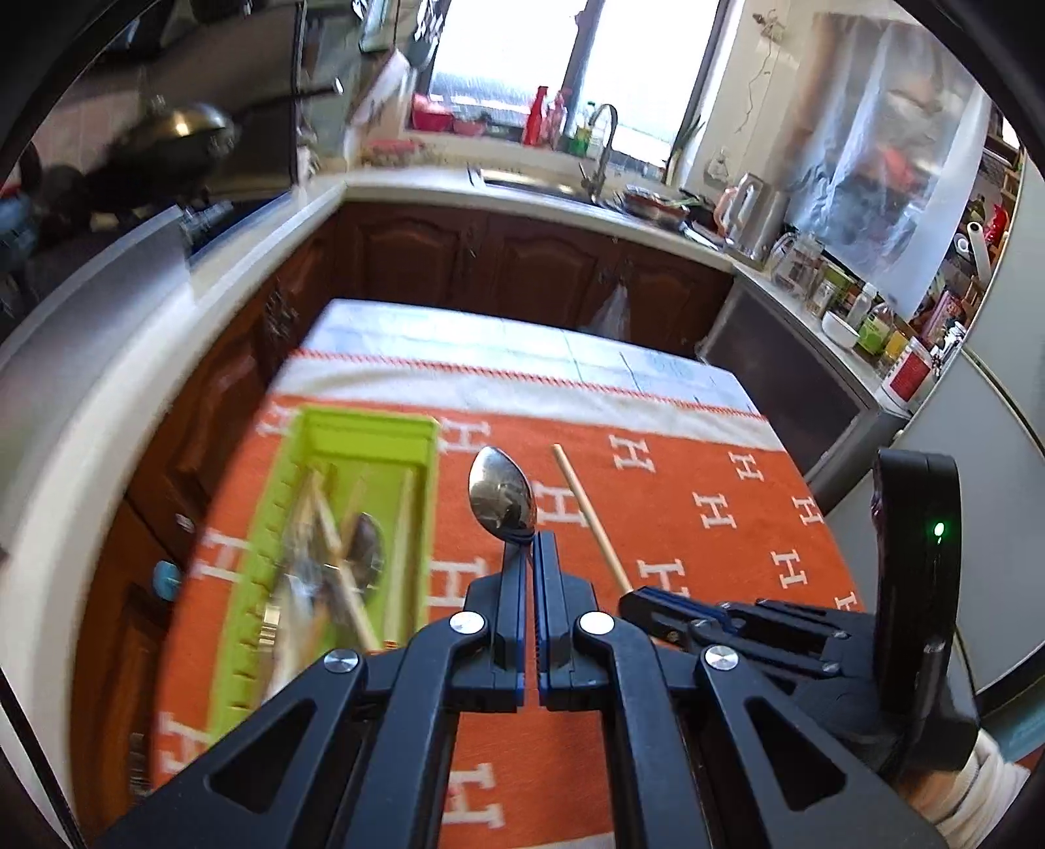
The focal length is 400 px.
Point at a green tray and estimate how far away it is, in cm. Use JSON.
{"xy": [339, 437], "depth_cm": 31.0}
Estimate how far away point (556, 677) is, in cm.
6.8
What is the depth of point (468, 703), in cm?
6.7
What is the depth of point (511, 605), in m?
0.087
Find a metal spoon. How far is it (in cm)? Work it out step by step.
Position in the image: (498, 488)
Edge pixels: (492, 446), (508, 541)
Span in pixels = √((508 - 492)² + (541 - 446)²) = 96 px
Real span ≈ 3.0 cm
Depth = focal length · real span / span in pixels = 400 · 3.0 / 96 = 12.5 cm
